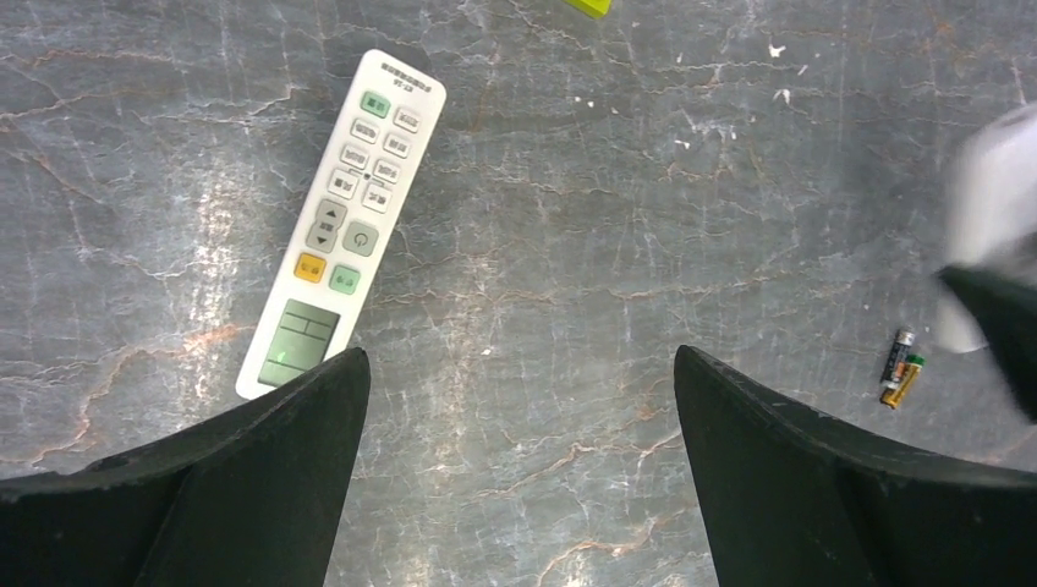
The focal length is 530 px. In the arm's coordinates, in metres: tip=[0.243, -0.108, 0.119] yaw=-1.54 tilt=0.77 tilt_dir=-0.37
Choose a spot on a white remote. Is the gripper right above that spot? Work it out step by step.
White remote: at (394, 98)
Where the gripper would land: (440, 294)
Error right in the picture ≈ -0.020 m
Error up in the picture ≈ 0.084 m
Picture right, in the arm's axes = (cos(yaw), sin(yaw)) = (cos(-1.54), sin(-1.54)) = (0.031, -1.000)
Picture up, in the arm's axes = (-sin(yaw), cos(yaw)) = (1.000, 0.031)
Move = error right × picture right + error up × picture up = -0.020 × (0.031, -1.000) + 0.084 × (1.000, 0.031) = (0.083, 0.023) m
Goal = tip + move = (0.243, -0.108) + (0.083, 0.023) = (0.326, -0.085) m
Distance to move = √(0.083² + 0.023²) = 0.086 m
Lined up (within 0.02 m)? 0.086 ≥ 0.02, so no
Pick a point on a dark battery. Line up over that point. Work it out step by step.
Dark battery: at (894, 369)
Where the gripper would land: (440, 294)
Error right in the picture ≈ 0.321 m
Error up in the picture ≈ -0.077 m
Picture right, in the arm's axes = (cos(yaw), sin(yaw)) = (cos(-1.54), sin(-1.54)) = (0.031, -1.000)
Picture up, in the arm's axes = (-sin(yaw), cos(yaw)) = (1.000, 0.031)
Move = error right × picture right + error up × picture up = 0.321 × (0.031, -1.000) + (-0.077) × (1.000, 0.031) = (-0.067, -0.323) m
Goal = tip + move = (0.243, -0.108) + (-0.067, -0.323) = (0.176, -0.431) m
Distance to move = √((-0.067)² + (-0.323)²) = 0.330 m
Already lined up (within 0.02 m)? 0.330 ≥ 0.02, so no
